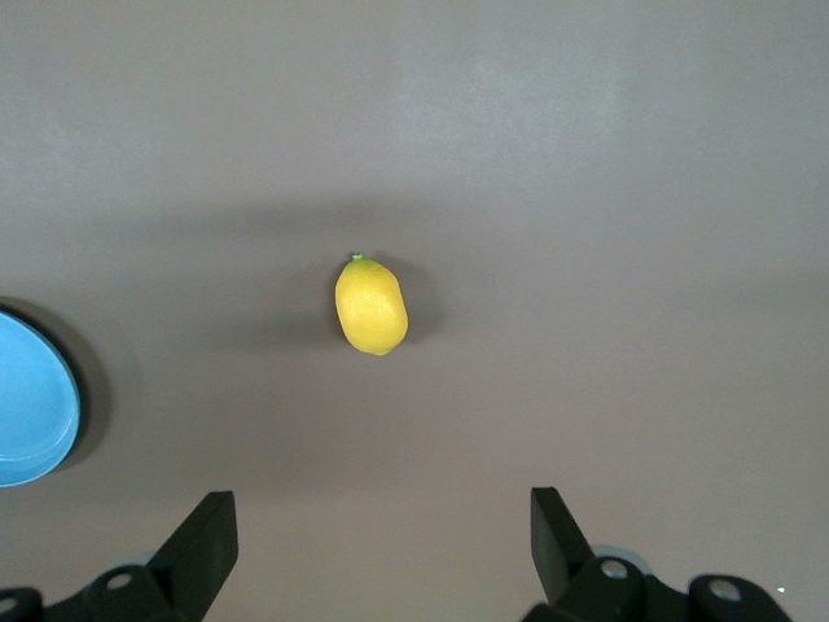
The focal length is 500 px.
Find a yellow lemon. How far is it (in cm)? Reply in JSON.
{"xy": [371, 306], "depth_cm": 42.7}
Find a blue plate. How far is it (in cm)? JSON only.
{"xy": [34, 394], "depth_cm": 50.0}
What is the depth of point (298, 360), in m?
0.501
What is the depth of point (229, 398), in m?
0.512
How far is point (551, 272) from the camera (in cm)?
47.6
